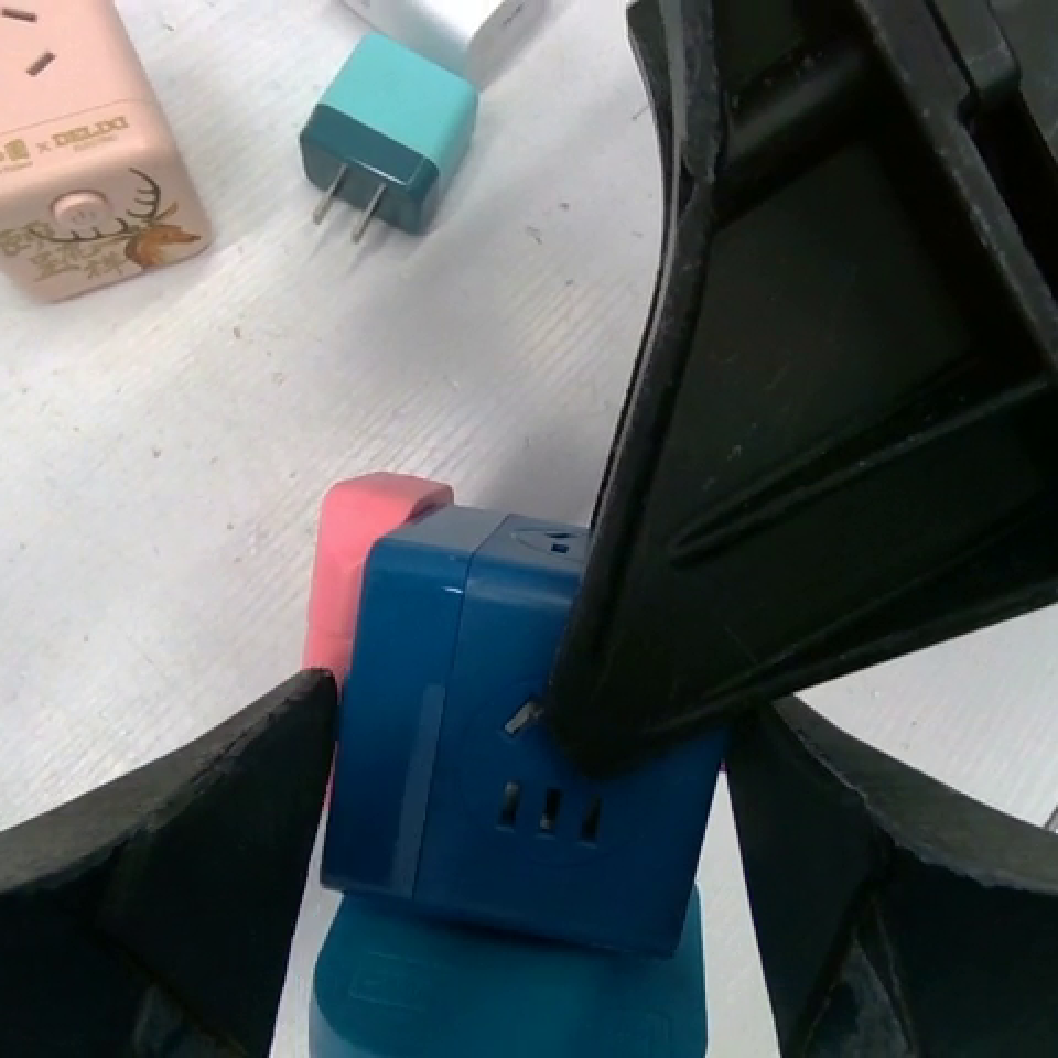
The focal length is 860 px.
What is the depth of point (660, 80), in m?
0.163
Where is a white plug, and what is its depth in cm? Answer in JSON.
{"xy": [468, 38], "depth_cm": 26.3}
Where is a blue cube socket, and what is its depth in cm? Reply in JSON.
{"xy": [463, 821], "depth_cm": 13.2}
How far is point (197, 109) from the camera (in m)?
0.271
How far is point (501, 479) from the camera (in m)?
0.274
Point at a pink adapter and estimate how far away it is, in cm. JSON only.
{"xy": [27, 109], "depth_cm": 20.5}
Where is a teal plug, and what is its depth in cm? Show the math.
Location: (384, 137)
Opposite edges: (352, 204), (424, 61)
Apparent size = √((424 - 352)² + (204 - 61)²) = 160 px
True size ≈ 4.8 cm
Depth = focal length · true size / apparent size = 860 · 4.8 / 160 = 25.8 cm
